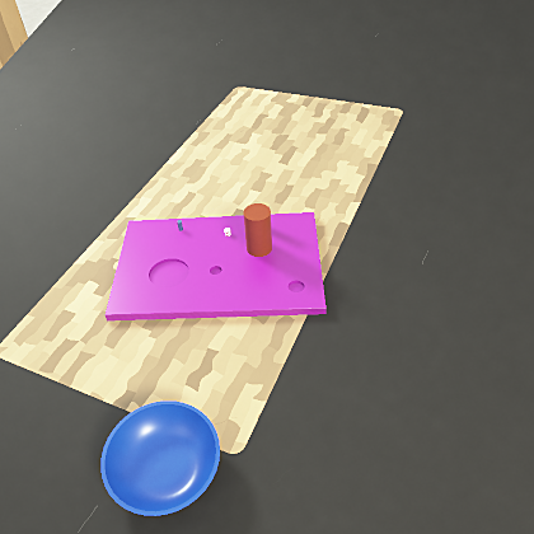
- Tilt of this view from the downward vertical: 45 degrees
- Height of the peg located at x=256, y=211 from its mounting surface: 5cm
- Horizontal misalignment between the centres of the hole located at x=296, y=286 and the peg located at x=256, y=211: 7cm
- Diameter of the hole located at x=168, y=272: 4cm
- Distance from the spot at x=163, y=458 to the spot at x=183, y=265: 21cm
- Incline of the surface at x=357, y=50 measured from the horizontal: 0 degrees
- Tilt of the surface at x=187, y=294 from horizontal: 0 degrees
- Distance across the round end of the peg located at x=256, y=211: 3cm
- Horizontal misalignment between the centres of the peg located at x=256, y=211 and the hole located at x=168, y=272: 10cm
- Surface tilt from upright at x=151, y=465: 90 degrees
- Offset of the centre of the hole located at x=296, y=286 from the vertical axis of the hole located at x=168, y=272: 13cm
